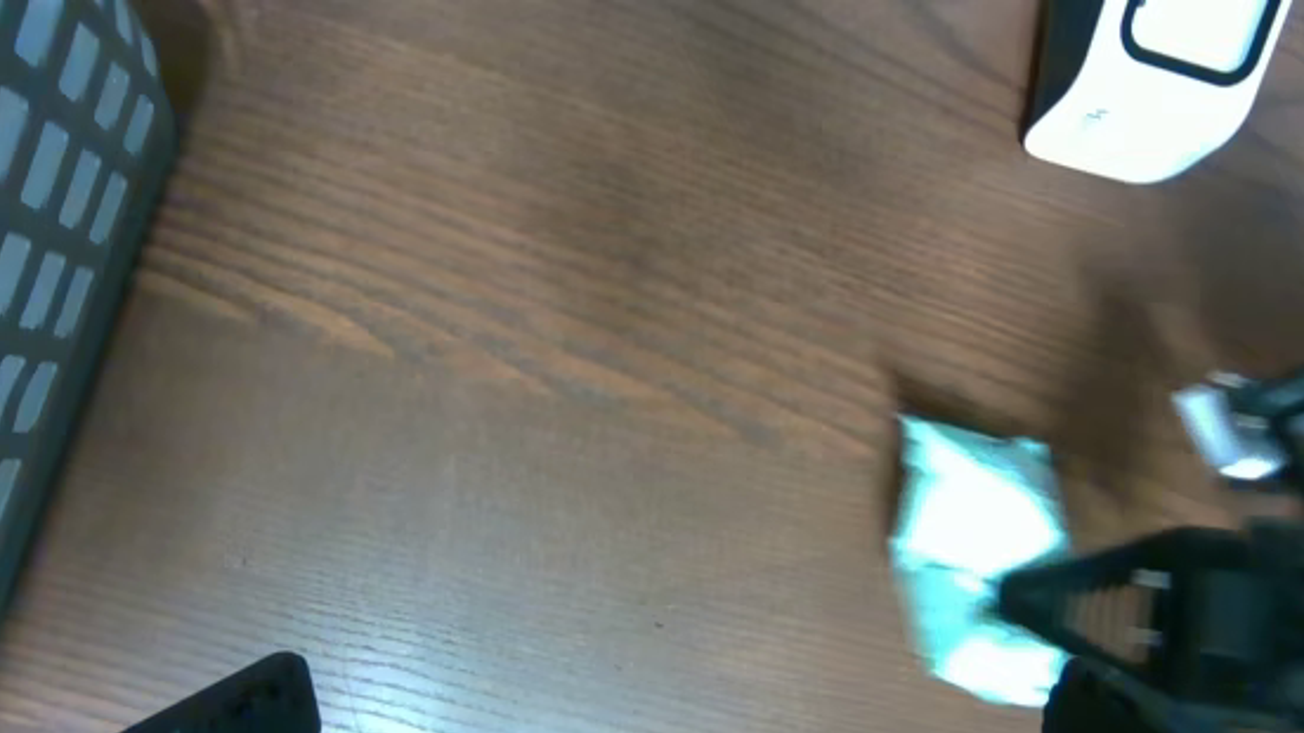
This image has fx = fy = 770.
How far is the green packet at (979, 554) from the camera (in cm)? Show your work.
Real size ~ 11.8 cm
Edge pixels: (974, 694), (984, 436)
Size in the image = sqrt((984 - 974)**2 + (694 - 436)**2) = 258 px
Distance from the camera = focal length * real size / size in the image = 770 * 11.8 / 258 = 35.2 cm
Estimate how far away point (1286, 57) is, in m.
0.44
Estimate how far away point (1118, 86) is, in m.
0.35
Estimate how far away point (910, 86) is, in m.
0.40
